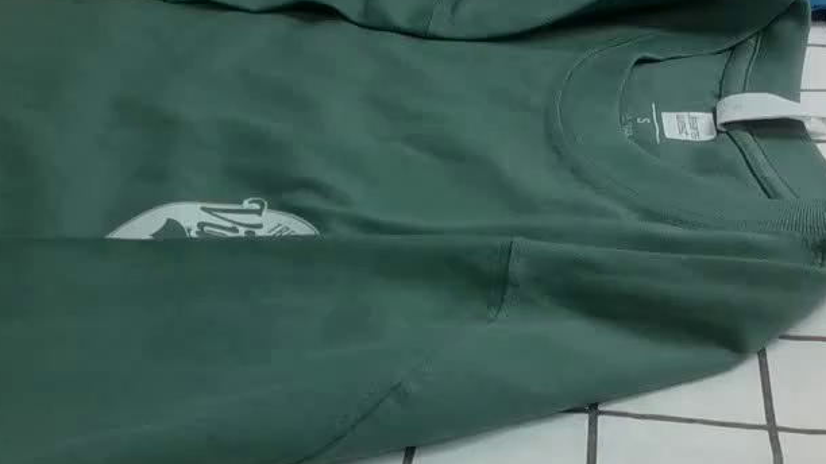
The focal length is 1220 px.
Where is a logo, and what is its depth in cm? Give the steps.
Position in the image: (188, 219)
Endpoints: (125, 221), (297, 216)
Apparent size = sqrt((297 - 125)^2 + (221 - 216)^2) = 172 px
Physical size ≈ 5.8 cm
Distance = focal length * physical size / apparent size = 1220 * 5.8 / 172 = 41.1 cm
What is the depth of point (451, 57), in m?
0.529
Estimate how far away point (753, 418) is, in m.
0.342
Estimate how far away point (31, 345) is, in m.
0.362
